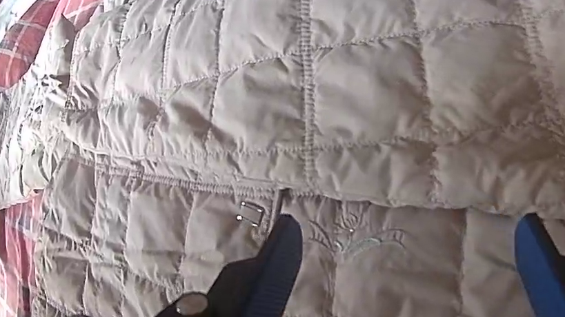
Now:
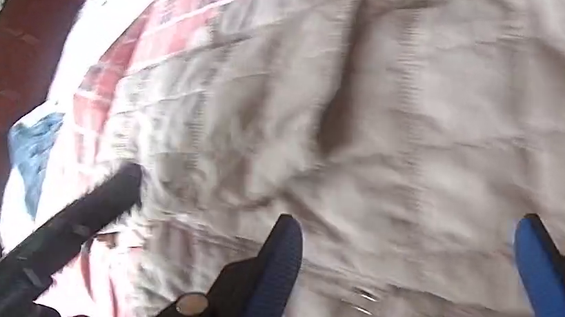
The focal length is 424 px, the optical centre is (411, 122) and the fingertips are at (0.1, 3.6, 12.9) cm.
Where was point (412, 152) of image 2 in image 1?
[305, 54]
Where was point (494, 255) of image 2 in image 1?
[383, 148]
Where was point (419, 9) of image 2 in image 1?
out of view
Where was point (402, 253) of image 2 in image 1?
[293, 153]
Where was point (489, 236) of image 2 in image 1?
[379, 128]
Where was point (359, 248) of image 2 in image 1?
[249, 151]
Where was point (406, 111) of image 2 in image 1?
[300, 16]
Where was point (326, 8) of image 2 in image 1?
out of view
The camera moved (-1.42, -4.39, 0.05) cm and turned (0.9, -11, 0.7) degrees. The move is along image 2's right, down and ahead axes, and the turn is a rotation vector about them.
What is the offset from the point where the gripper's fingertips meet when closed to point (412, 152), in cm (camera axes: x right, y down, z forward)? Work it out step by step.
In image 1: (305, 54)
Lens distortion: small
Corrected for the turn = (305, 54) rotated by (-0.9, 11, -0.7) degrees = (388, 63)
Shift in y = 63 - 152 = -89 px
Pixels from centre = 63 - 122 = -59 px
Depth = (focal length * move down - pixels from centre * move ahead) / shift = (424 * (-4.39) - (-59) * 0.05) / (-89) = (-1861.36 - (-2.95)) / (-89) = -1858.41 / (-89) = 20.9 cm
Right of the camera = (x - centre x) * depth / focal length = (412 - 411) * 20.9 / 424 = 0.0 cm
Down from the camera = (y - centre y) * depth / focal length = (152 - 122) * 20.9 / 424 = 1.5 cm
From the fingertips = (right, down, depth) - fingertips = (0.0, 1.5, 20.9) - (0.1, 3.6, 12.9) = (-0.1, -2.1, 8.0) cm
Would closing now pinch that exact spot? no
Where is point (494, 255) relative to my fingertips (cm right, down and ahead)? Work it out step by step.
In image 1: (383, 148)
Lens distortion: small
Corrected for the turn = (383, 148) rotated by (-0.9, 11, -0.7) degrees = (465, 155)
Shift in y = 155 - 255 = -100 px
Pixels from centre = 155 - 122 = 33 px
Depth = (focal length * move down - pixels from centre * move ahead) / shift = (424 * (-4.39) - 33 * 0.05) / (-100) = (-1861.36 - 1.65) / (-100) = -1863.01 / (-100) = 18.6 cm
Right of the camera: about 3.8 cm
Down from the camera: about 6.1 cm
From the fingertips = (right, down, depth) - fingertips = (3.8, 6.1, 18.6) - (0.1, 3.6, 12.9) = (3.7, 2.5, 5.7) cm
Would closing now pinch that exact spot? no
